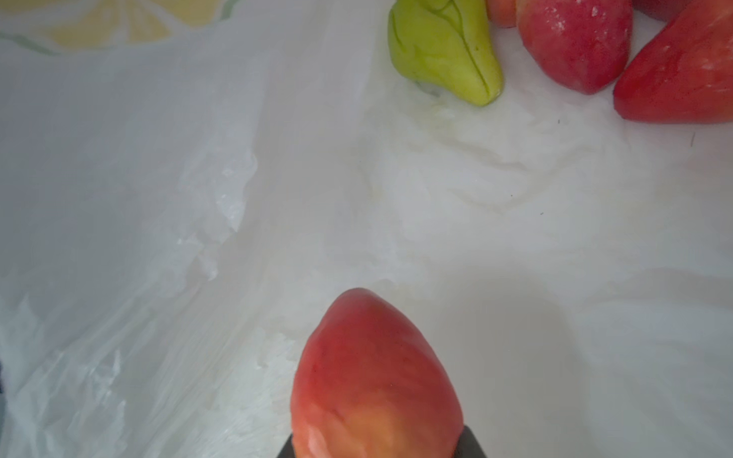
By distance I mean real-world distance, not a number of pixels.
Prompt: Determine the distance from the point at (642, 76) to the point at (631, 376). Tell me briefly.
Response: About 5.4 inches.

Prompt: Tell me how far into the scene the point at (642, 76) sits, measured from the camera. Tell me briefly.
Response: About 7.2 inches from the camera.

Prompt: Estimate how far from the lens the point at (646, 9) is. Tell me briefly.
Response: Looks like 8.1 inches.

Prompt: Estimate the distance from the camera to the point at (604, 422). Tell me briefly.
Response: Maybe 5.9 inches.

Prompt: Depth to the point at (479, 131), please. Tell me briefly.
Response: Its depth is about 8.9 inches.

